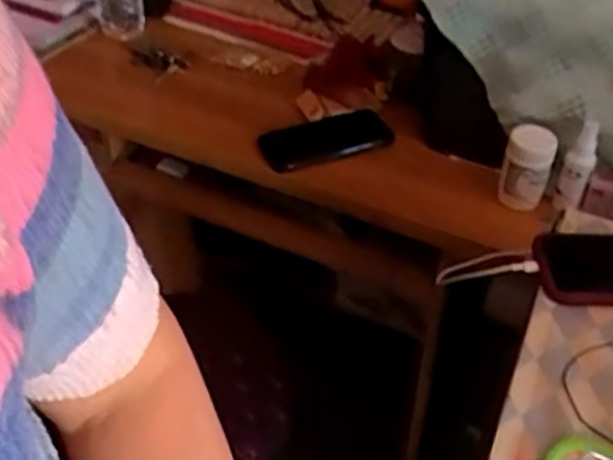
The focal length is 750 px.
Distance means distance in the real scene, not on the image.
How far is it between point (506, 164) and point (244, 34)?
0.611 meters

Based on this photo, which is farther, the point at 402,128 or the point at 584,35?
the point at 402,128

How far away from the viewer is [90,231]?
303 mm

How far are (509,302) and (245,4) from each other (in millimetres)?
768

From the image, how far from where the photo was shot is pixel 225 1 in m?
1.397

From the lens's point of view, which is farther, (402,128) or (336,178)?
(402,128)

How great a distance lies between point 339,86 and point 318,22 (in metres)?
0.185

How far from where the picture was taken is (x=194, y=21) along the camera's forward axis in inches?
53.78

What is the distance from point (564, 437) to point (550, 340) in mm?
103

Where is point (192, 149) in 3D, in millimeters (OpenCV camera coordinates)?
(-161, -113, 1062)

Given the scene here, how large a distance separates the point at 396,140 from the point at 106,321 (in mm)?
787

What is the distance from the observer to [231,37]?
1.299 m

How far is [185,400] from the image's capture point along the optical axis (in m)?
0.392

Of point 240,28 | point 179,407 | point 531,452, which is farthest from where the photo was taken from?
point 240,28

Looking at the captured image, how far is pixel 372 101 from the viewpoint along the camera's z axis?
1.118m

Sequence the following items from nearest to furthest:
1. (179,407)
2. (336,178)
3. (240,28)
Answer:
(179,407)
(336,178)
(240,28)

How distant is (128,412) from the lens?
0.382m

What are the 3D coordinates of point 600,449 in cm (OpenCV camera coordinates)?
(20.3, 15.1, 50.7)

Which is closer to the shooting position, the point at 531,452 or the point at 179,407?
the point at 179,407

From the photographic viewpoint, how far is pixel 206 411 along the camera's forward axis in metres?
0.395

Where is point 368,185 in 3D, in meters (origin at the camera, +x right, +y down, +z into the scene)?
(0.079, -0.056, 0.953)

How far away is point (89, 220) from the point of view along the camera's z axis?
11.91 inches

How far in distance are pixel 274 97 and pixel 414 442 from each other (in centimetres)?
64.3
